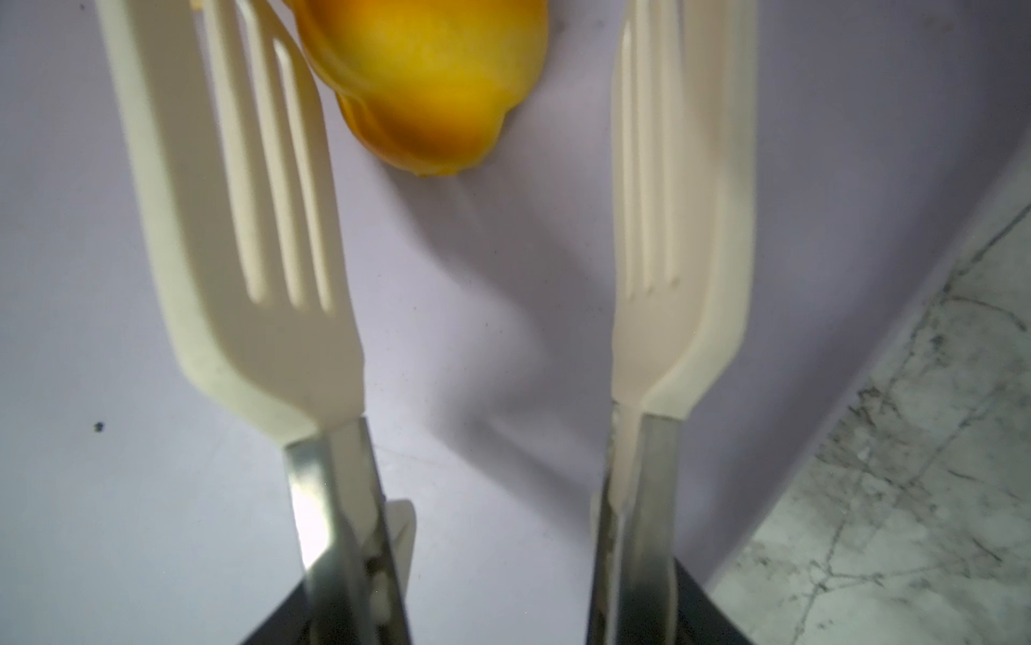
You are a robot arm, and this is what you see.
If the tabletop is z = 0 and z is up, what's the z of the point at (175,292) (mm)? 62
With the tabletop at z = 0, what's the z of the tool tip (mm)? 22
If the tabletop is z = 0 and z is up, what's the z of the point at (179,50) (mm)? 56
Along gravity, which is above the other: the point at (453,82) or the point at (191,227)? point at (191,227)
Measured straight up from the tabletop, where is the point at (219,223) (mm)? 56
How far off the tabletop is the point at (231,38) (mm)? 46
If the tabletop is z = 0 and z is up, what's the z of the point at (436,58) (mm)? 29
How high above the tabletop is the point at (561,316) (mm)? 0
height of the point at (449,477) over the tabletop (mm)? 0
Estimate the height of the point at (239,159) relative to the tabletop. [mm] 49
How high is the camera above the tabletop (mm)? 109
